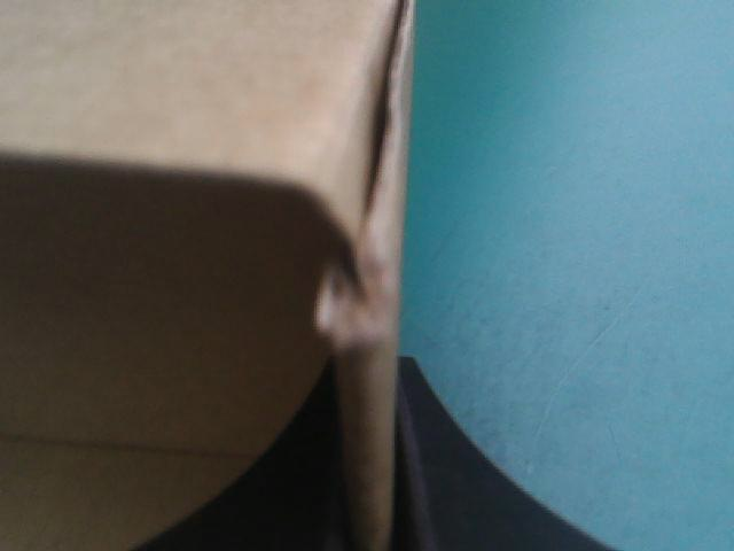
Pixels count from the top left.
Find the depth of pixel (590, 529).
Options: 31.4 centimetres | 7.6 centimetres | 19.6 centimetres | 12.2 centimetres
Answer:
19.6 centimetres
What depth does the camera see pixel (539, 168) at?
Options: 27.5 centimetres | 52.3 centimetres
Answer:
27.5 centimetres
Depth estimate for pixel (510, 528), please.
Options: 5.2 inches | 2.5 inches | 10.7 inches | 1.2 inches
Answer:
2.5 inches
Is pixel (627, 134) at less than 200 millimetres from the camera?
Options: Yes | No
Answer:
No
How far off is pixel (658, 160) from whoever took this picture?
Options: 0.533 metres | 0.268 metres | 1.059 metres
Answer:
0.268 metres
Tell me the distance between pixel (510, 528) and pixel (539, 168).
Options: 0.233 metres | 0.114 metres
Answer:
0.233 metres
